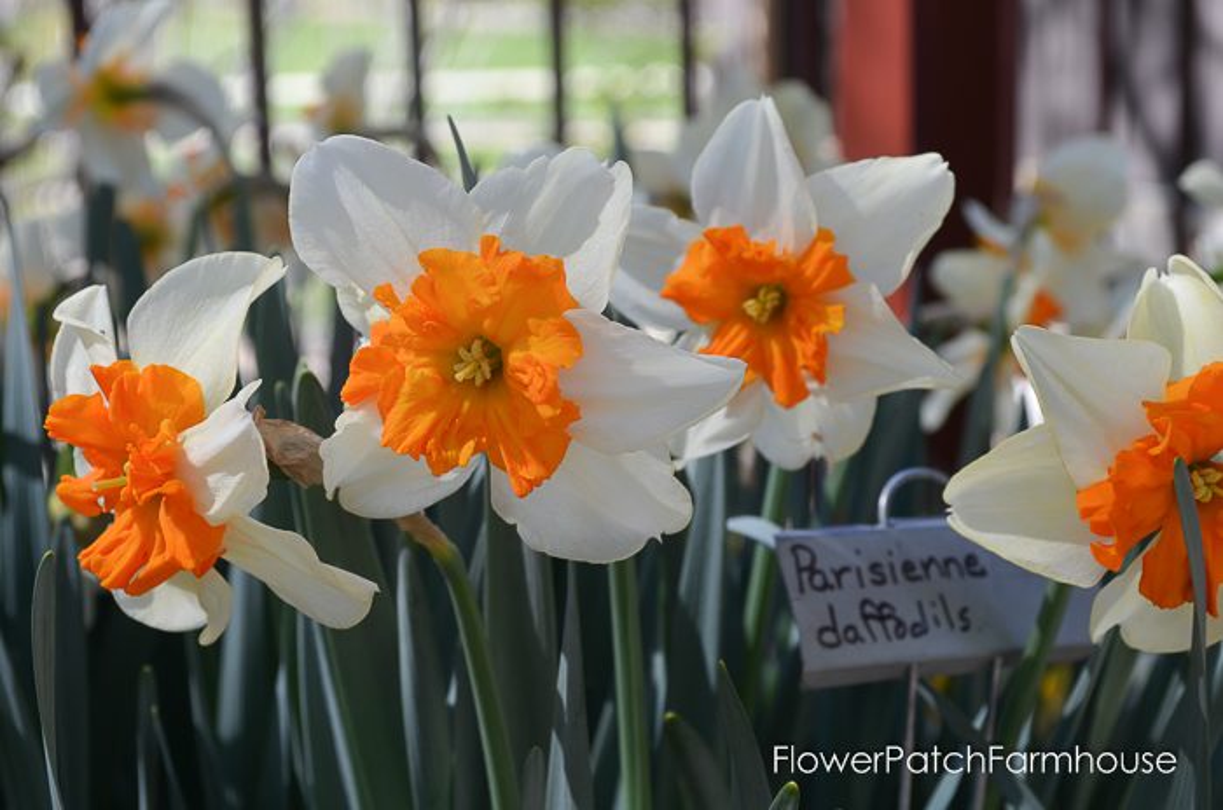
What depth would a depth sensor at the camera report for the white petal at pixel (596,505)?
a) 79.7 cm
b) 129.9 cm
c) 48.9 cm
c
For this image, determine the depth of the green flower stem at pixel (762,583).
a) 31.9 cm
b) 61.6 cm
b
how far away is the ruffled orange corona at pixel (474,362) from the camera in this shot
a) 48.5 cm
b) 77.3 cm
c) 30.5 cm
a
